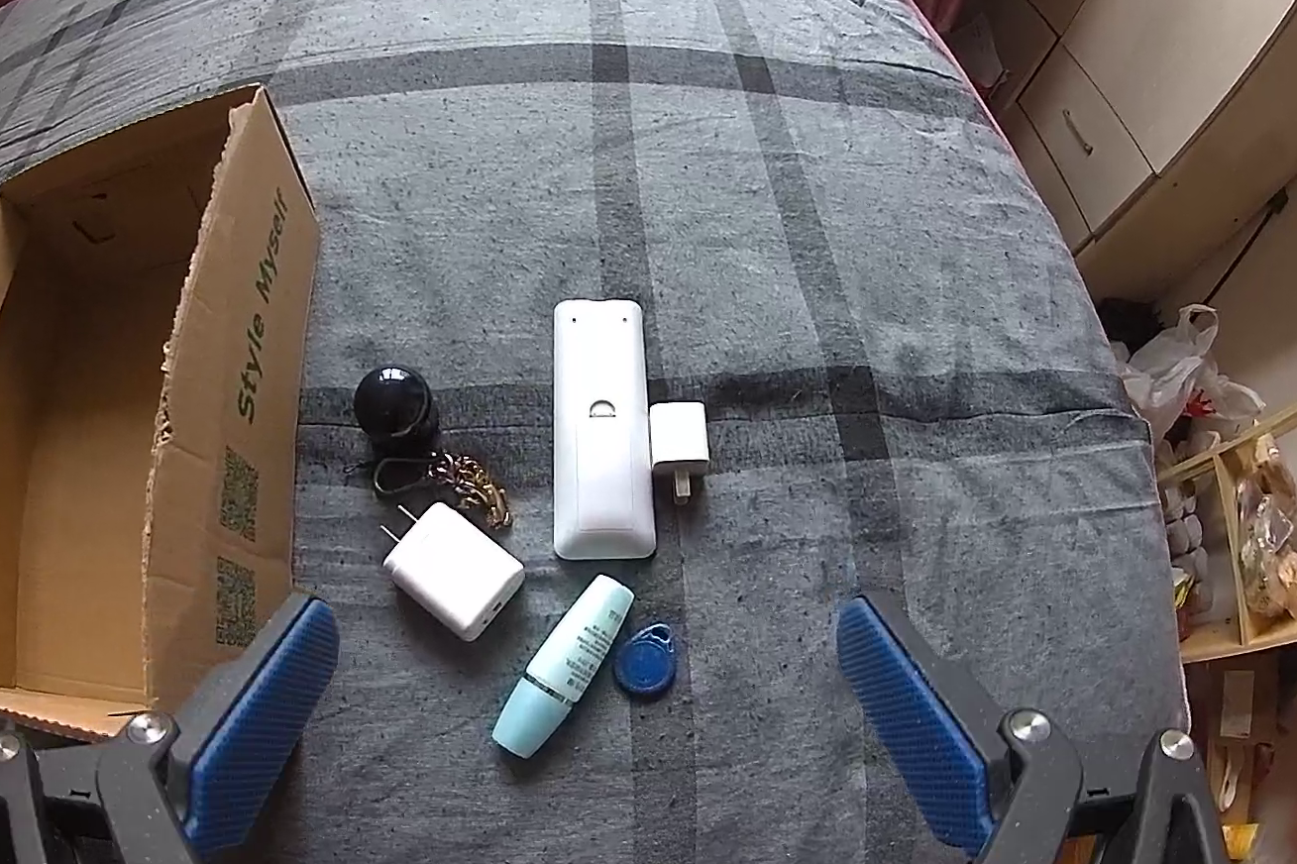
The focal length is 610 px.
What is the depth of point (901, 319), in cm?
33.9
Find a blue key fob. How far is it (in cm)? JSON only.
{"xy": [644, 666], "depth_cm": 25.6}
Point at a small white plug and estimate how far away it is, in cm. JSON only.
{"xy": [678, 428], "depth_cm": 28.5}
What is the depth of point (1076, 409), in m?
0.309
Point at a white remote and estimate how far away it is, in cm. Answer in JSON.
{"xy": [600, 371], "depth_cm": 30.3}
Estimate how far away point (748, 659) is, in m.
0.260
